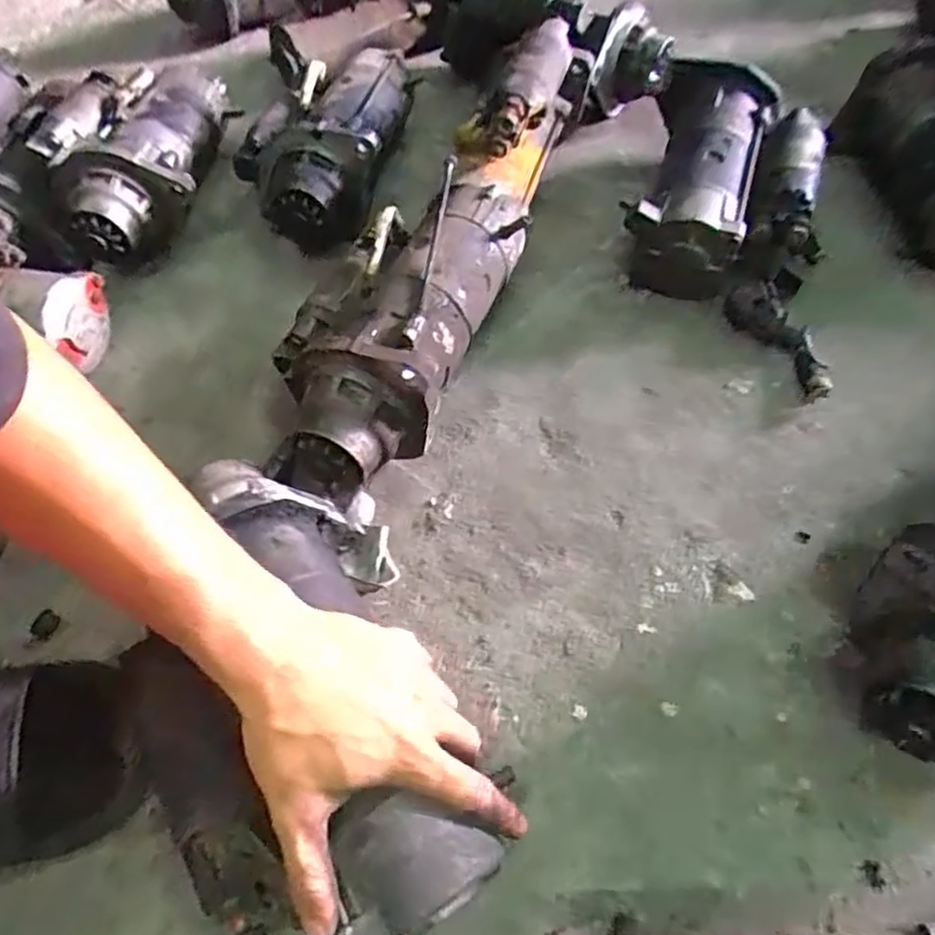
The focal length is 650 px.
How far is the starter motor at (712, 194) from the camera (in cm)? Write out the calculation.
Opposite edges: (729, 63), (664, 295)
Physical span: about 23.6 cm
Span in pixels = sqrt((729 - 664)^2 + (295 - 63)^2) = 241 px
Distance = focal length * physical span / span in pixels = 650 * 23.6 / 241 = 63.7 cm
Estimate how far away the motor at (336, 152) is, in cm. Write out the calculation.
Opposite edges: (239, 179), (409, 70)
Physical span: about 22.5 cm
Span in pixels = sqrt((409 - 239)^2 + (179 - 70)^2) = 202 px
Distance = focal length * physical span / span in pixels = 650 * 22.5 / 202 = 72.4 cm
